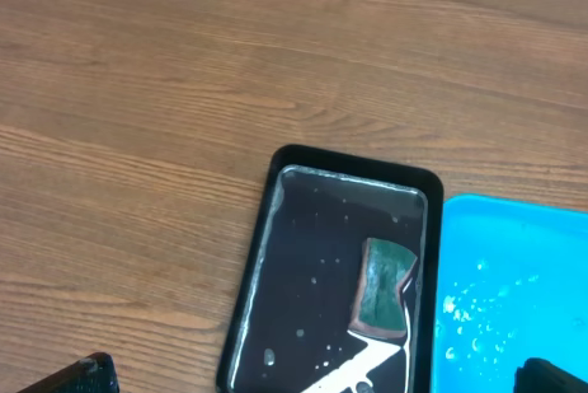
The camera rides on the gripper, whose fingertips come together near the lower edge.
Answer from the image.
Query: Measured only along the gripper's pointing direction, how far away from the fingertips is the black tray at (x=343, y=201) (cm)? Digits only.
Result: 35.5
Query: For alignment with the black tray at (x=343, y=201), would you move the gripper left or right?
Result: right
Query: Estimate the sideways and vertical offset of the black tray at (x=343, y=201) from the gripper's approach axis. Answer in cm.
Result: 2.8 right; 10.1 down
